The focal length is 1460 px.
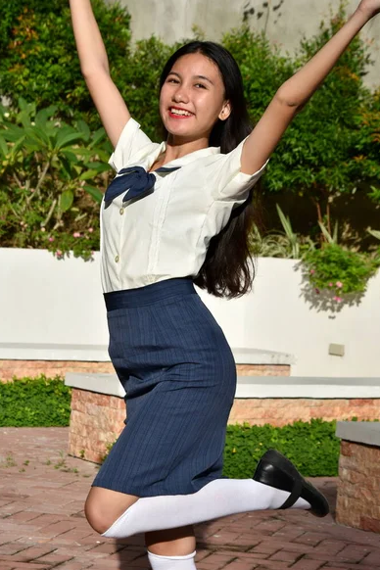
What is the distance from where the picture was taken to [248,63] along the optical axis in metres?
14.9

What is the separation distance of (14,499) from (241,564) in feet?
5.90

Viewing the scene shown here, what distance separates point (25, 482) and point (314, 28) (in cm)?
862

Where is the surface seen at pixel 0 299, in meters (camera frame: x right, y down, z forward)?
(-1.80, 0.13, 13.84)

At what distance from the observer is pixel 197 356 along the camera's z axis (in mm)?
3917

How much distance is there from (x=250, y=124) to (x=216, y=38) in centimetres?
1231

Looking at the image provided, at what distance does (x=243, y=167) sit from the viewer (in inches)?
154

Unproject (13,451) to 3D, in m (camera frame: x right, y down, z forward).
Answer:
(-1.14, 1.08, 9.40)

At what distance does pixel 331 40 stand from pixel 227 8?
1311 centimetres

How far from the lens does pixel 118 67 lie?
16.2 meters

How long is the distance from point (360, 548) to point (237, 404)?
2.68 m

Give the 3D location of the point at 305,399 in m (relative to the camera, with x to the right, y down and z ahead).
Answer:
(0.73, 0.73, 9.31)

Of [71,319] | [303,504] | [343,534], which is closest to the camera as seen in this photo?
[303,504]

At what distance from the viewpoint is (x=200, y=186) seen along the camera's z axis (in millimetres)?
4006

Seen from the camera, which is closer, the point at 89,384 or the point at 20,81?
the point at 89,384

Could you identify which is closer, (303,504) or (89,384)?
(303,504)

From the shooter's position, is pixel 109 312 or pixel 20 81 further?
pixel 20 81

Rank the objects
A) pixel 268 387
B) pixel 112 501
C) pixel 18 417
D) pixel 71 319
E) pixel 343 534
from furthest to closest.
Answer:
pixel 71 319, pixel 18 417, pixel 268 387, pixel 343 534, pixel 112 501

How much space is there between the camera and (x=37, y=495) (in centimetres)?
749

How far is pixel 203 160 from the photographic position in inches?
162

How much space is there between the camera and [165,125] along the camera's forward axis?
428 centimetres

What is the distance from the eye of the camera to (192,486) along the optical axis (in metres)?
3.94

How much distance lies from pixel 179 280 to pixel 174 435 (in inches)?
17.0
